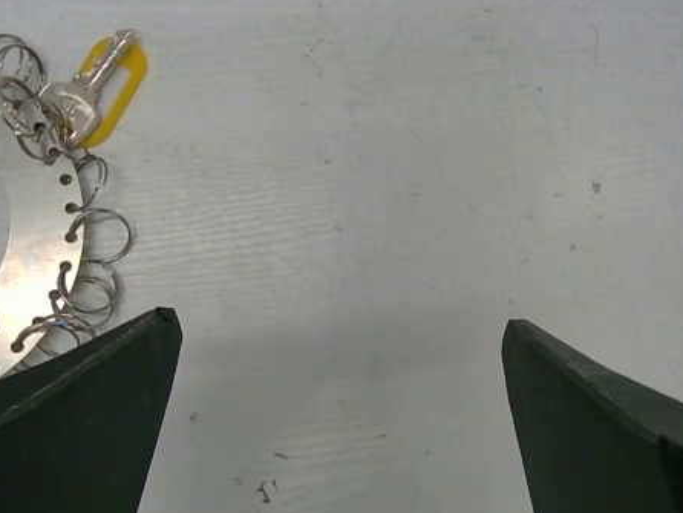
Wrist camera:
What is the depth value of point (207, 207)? 24.9 centimeters.
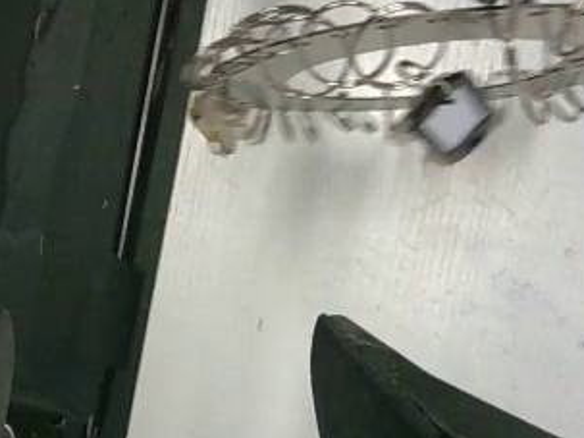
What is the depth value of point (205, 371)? 38.2 centimeters.
